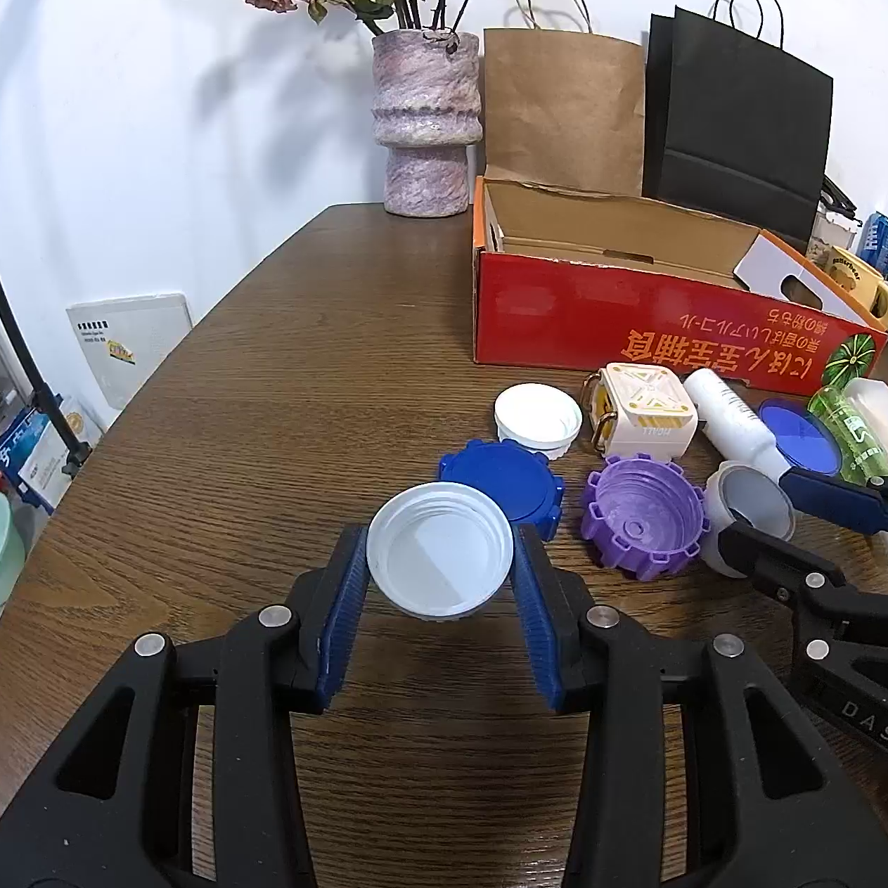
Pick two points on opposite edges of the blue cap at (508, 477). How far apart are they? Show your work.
Physical span ≈ 4.6 cm
Opposite edges: (462, 450), (561, 509)
Span in the image = √((561 − 462)² + (509 − 450)²) = 115 px
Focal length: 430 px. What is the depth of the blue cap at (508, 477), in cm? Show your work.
Distance = focal length × physical span ÷ span in the image = 430 × 4.6 ÷ 115 = 17.2 cm
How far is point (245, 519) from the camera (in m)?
0.170
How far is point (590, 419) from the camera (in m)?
0.209
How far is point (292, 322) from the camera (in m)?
0.294
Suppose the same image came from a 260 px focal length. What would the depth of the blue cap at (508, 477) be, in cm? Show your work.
Distance = focal length × physical span ÷ span in the image = 260 × 4.6 ÷ 115 = 10.4 cm
